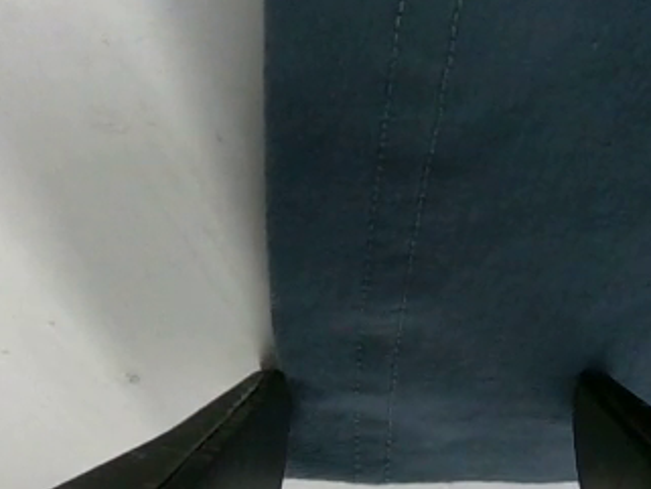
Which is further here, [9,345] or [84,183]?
[9,345]

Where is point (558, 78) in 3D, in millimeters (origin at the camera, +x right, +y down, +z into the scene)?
(28, -20, 94)

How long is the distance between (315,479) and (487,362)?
0.057 metres

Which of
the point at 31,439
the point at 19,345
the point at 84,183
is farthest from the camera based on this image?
the point at 31,439

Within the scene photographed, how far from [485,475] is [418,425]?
0.025 metres

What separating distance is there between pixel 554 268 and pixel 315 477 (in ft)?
0.262

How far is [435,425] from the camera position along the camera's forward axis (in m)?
0.152

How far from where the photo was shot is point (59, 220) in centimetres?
12.4

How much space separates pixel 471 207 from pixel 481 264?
0.012 meters

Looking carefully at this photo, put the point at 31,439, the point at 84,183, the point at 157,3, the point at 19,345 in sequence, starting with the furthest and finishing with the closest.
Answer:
1. the point at 31,439
2. the point at 19,345
3. the point at 84,183
4. the point at 157,3

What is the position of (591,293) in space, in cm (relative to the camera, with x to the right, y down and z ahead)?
(4.2, 0.8, 12.1)

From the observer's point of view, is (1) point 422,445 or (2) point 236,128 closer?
(2) point 236,128

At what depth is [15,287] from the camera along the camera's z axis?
0.137 metres

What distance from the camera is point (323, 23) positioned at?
0.303ft

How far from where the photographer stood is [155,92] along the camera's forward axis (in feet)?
0.342

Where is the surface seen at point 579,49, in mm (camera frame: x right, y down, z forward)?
(29, -23, 91)

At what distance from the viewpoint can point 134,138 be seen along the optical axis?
0.362ft

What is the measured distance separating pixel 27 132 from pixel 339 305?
0.051 metres

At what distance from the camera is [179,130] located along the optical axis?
10.9 centimetres

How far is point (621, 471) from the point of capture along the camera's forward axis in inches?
4.06

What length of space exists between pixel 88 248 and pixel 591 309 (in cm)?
7.9

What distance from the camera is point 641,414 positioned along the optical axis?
0.108 metres

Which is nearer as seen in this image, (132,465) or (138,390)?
(132,465)
